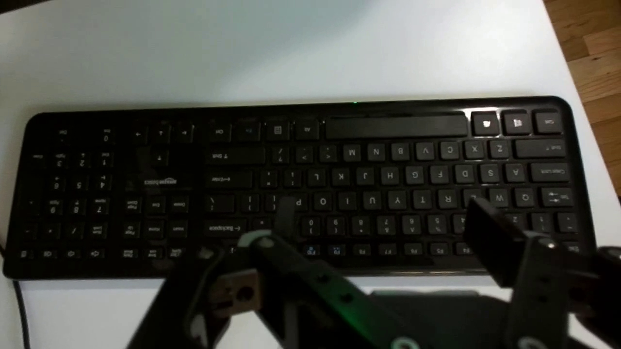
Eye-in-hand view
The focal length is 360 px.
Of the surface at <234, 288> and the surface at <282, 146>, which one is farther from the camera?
the surface at <282, 146>
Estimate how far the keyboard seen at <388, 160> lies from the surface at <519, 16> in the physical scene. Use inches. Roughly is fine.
about 7 inches
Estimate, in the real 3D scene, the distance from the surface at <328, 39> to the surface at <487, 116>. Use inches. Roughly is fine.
about 6 inches
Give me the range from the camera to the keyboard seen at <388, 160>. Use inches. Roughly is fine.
about 11 inches
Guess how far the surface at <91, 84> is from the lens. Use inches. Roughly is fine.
about 12 inches
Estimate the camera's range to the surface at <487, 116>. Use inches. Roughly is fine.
about 11 inches
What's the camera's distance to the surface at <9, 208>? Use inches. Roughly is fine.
about 12 inches
